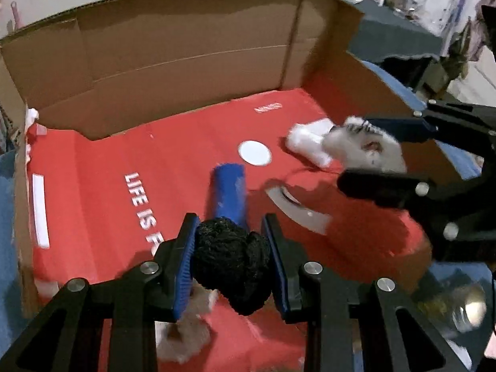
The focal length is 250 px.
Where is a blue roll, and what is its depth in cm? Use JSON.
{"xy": [230, 185], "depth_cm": 19.5}
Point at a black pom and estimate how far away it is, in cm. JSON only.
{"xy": [230, 261], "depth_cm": 9.2}
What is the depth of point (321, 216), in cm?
20.4
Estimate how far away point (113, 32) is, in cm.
15.7
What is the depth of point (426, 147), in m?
0.199
